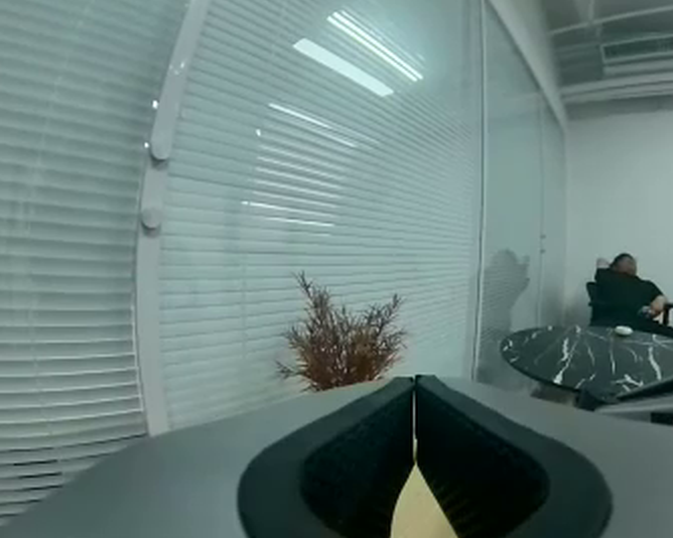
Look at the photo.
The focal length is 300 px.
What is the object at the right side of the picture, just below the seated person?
A round table
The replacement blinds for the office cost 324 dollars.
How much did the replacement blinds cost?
324 dollars
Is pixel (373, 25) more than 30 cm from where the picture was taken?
yes
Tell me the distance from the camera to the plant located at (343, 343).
50.2 cm
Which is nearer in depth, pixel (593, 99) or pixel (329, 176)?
pixel (329, 176)
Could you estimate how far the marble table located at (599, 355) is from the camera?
80.0 cm
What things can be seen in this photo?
Blinds, glass panels, a plant, a black marbled table, a seated person, ceiling lights, a gripper
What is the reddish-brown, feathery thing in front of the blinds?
A plant
